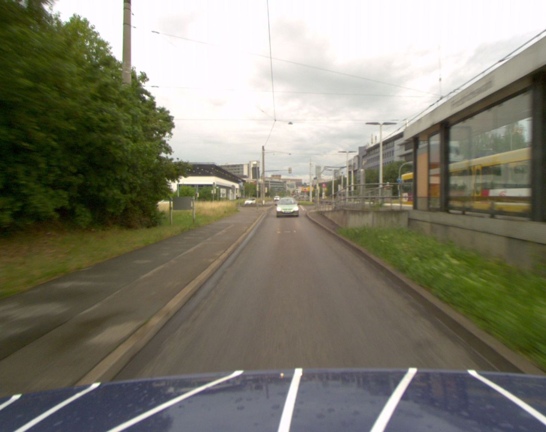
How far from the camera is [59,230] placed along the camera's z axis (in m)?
10.4

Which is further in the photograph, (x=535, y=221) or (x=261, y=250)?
(x=261, y=250)

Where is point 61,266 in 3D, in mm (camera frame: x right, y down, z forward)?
(-4467, 1060, 7704)

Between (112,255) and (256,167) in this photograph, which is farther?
(256,167)

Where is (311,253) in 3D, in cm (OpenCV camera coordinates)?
(116, 108, 973)

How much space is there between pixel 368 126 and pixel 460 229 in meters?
9.27

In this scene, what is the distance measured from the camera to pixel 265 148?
224 ft

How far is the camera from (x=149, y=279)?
6.64m

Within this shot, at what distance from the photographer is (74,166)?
29.6 ft

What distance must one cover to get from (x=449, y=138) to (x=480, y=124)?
29.4 inches

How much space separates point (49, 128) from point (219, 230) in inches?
369

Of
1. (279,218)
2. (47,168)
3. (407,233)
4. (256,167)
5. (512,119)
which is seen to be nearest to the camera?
(512,119)

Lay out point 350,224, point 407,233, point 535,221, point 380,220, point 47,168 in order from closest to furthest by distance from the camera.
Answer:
1. point 535,221
2. point 47,168
3. point 407,233
4. point 380,220
5. point 350,224

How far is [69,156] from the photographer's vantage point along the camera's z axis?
857 centimetres

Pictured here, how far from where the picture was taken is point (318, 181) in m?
34.6

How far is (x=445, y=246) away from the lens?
8.10m

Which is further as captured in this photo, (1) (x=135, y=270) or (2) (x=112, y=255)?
(2) (x=112, y=255)

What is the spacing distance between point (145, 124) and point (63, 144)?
5.74 meters

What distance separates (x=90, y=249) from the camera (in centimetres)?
958

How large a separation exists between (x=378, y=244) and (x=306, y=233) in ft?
20.8

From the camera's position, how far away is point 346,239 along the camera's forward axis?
11.2 meters

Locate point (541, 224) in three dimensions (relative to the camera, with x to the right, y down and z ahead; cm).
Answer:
(407, 14, 479)

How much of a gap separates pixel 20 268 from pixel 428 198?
390 inches
